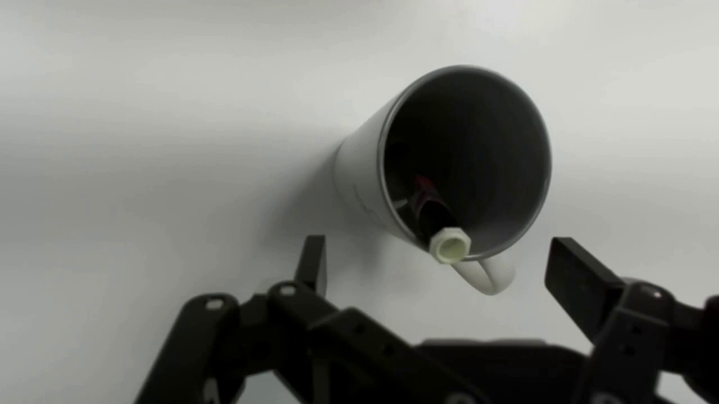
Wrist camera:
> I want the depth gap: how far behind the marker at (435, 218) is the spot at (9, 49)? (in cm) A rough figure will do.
7 centimetres
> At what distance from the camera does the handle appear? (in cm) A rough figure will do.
21 centimetres
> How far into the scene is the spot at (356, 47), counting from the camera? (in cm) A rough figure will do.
30 centimetres
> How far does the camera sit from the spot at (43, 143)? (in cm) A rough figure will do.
25 centimetres
